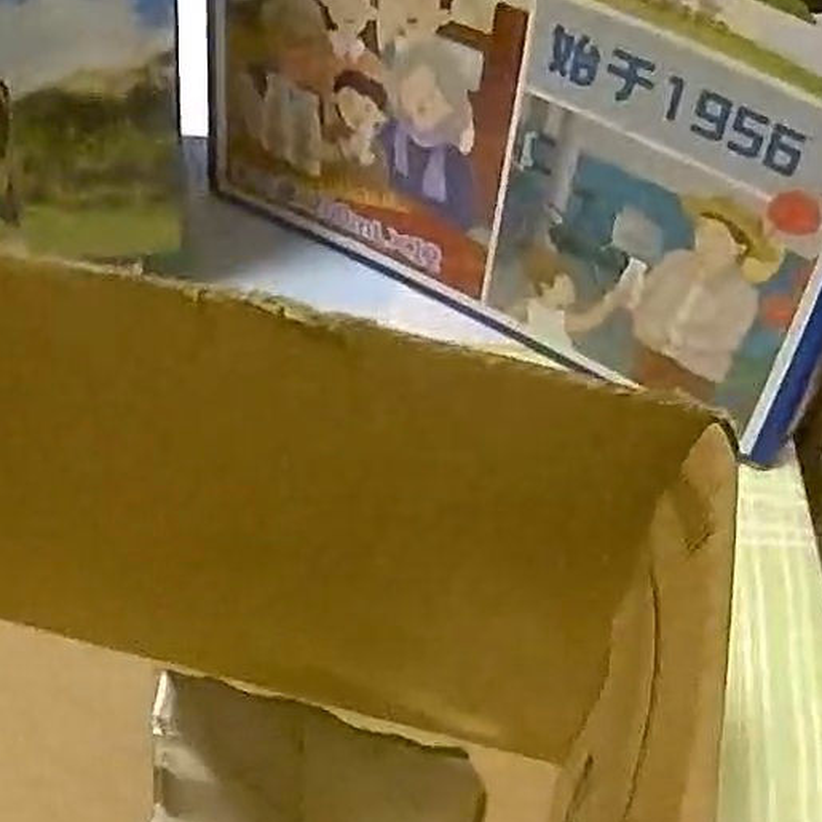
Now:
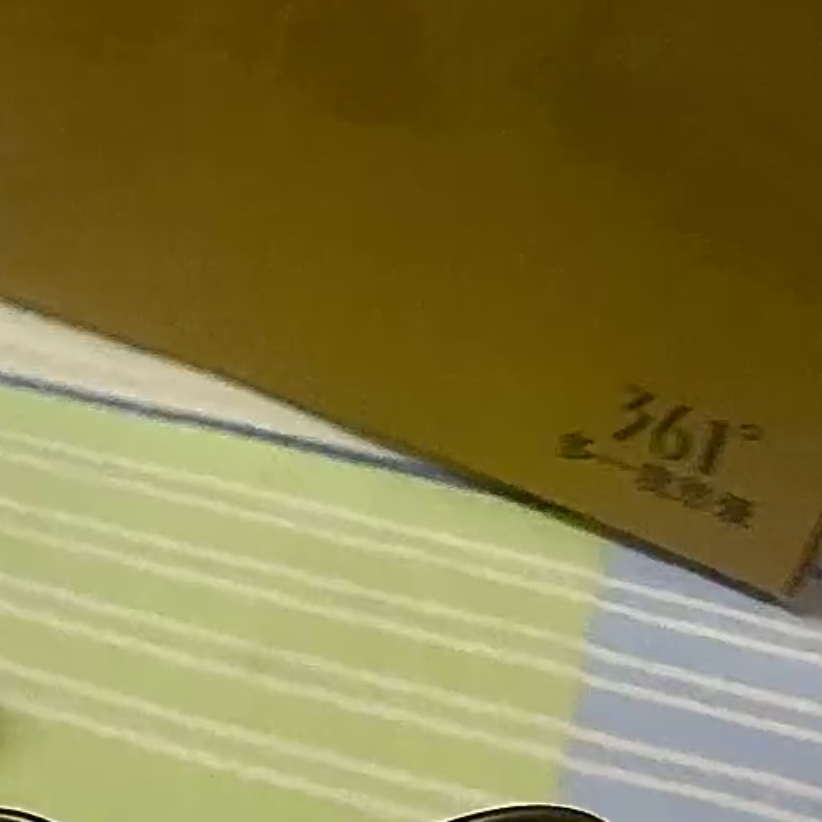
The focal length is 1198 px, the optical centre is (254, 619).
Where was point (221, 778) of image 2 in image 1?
out of view
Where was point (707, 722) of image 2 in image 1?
out of view
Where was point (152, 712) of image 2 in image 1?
out of view
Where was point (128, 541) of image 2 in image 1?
out of view
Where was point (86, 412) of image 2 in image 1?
out of view
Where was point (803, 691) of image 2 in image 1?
out of view
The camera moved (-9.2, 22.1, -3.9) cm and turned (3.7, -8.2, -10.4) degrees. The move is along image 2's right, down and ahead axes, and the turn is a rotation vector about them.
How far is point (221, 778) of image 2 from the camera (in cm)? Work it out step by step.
In image 1: out of view, so can't triangulate
Depth by eye ≈ 18.8 cm
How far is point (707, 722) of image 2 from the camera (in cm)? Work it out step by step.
In image 1: out of view, so can't triangulate
Depth by eye ≈ 19.3 cm
